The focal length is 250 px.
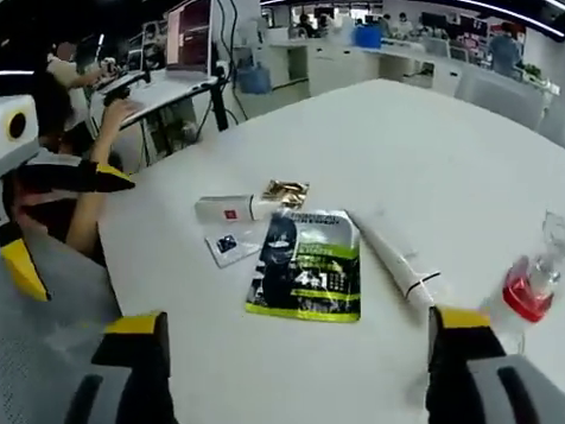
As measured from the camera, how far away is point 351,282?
25.4 cm

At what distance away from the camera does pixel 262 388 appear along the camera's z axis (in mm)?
180

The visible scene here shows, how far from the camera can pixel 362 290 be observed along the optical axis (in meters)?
0.246

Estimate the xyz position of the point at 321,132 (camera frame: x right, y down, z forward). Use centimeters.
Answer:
(8.6, -17.9, 53.9)

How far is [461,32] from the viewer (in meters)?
2.711

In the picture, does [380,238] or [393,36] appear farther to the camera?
[393,36]

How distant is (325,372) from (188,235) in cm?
25.1

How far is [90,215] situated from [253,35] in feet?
13.093

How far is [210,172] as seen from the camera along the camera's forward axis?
0.456 metres

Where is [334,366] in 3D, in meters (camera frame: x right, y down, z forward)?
(0.044, 0.140, 0.191)

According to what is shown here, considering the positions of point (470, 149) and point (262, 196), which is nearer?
point (262, 196)

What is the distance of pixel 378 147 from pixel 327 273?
1.048ft

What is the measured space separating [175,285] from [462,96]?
4.130 feet

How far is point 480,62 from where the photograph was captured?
245.4 centimetres

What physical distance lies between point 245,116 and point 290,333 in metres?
2.799

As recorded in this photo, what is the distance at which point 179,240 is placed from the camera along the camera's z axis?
329 mm

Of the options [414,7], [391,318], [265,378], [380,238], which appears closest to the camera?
[265,378]

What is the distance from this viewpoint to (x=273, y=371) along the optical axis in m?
0.193

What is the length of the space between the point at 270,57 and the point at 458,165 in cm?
358.8

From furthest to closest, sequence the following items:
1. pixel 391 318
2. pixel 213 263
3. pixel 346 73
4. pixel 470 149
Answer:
pixel 346 73
pixel 470 149
pixel 213 263
pixel 391 318

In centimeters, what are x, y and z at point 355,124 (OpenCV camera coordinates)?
(17.6, -21.4, 56.4)

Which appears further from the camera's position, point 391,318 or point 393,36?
point 393,36

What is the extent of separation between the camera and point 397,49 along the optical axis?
7.250ft
